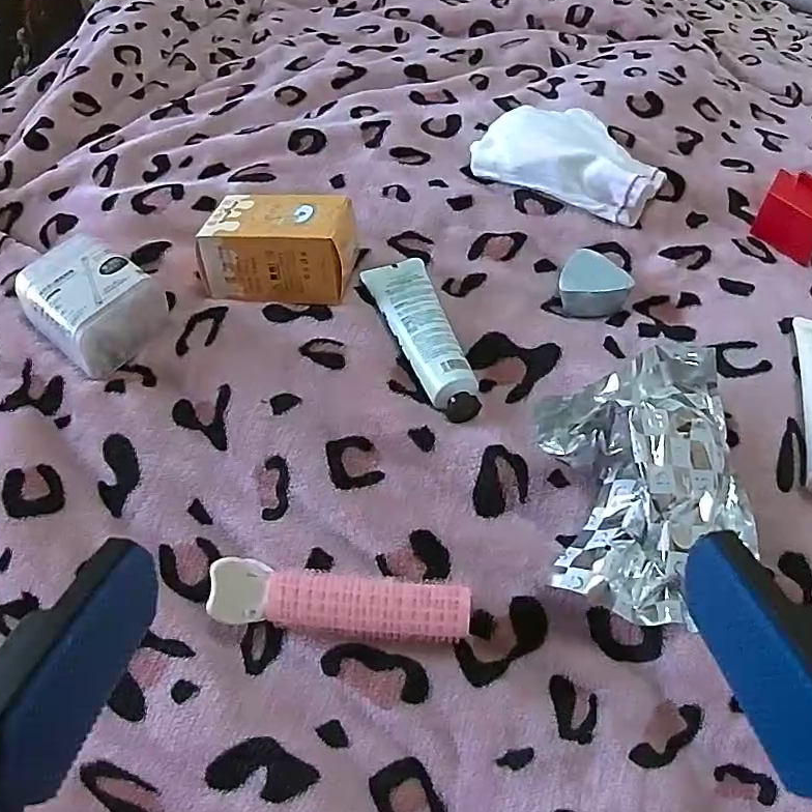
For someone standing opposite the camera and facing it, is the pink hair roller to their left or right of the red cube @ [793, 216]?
Right
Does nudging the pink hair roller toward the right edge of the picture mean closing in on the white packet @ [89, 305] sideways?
No
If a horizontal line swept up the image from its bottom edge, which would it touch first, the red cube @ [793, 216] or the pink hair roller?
The pink hair roller
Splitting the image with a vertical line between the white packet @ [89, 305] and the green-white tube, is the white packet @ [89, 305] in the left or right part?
Left
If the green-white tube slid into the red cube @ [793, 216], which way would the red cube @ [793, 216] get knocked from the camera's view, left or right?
Right
